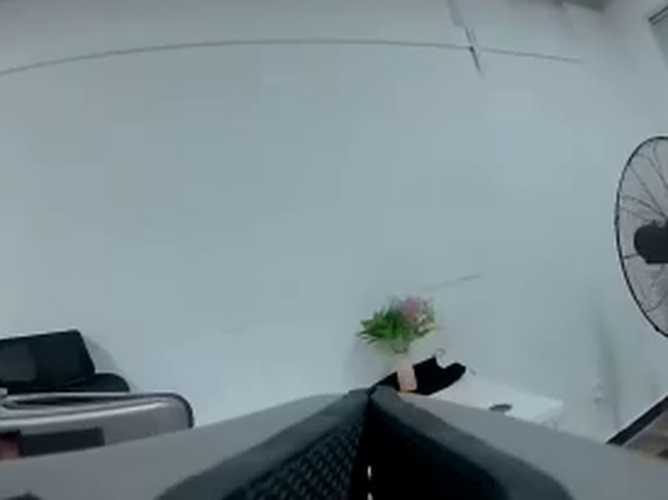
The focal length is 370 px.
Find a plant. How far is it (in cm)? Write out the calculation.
Pixel: (403, 320)
Edge pixels: (374, 343), (430, 304)
Span in pixels = sqrt((430 - 374)^2 + (343 - 304)^2) = 68 px
Real span: about 21.9 cm
Depth = focal length * real span / span in pixels = 370 * 21.9 / 68 = 119.2 cm
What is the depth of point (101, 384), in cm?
85.8
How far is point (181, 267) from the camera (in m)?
1.078
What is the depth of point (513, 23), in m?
1.852
